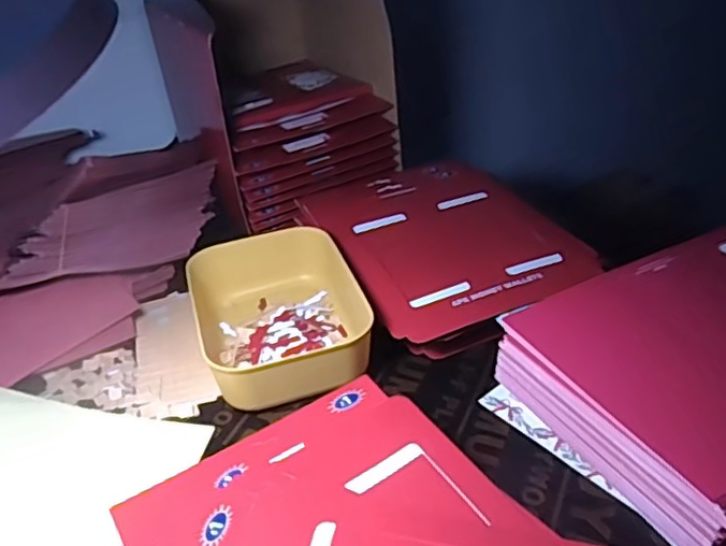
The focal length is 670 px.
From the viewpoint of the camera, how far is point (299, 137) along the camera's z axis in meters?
0.76

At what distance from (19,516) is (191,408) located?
0.14m

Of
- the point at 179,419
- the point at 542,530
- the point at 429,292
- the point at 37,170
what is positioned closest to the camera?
the point at 542,530

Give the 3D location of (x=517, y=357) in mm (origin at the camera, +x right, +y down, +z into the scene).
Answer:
(104, 57, 452)

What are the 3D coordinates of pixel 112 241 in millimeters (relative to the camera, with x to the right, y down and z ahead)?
(-249, -31, 663)

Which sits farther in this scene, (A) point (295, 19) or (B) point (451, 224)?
(A) point (295, 19)

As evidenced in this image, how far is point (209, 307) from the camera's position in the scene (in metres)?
0.64

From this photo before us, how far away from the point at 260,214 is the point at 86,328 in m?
0.23

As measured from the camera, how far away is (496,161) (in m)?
1.45

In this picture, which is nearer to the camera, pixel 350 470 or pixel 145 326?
pixel 350 470

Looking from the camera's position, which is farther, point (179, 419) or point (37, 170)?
point (37, 170)

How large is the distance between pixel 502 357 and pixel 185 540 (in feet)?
0.78

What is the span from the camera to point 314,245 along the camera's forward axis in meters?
0.68

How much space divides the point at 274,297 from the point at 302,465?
0.27 meters

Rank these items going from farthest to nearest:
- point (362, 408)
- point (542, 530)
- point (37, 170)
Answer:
point (37, 170) → point (362, 408) → point (542, 530)

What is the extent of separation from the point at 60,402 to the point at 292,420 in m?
0.22

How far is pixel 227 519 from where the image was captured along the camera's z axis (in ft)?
1.29

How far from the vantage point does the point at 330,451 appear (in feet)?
1.45

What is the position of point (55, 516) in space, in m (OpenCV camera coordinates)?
(-0.219, 0.173, 0.476)

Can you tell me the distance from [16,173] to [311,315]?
380 mm

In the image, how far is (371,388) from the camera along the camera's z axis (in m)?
0.49

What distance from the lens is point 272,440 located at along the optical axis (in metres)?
0.46

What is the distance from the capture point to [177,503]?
16.27 inches
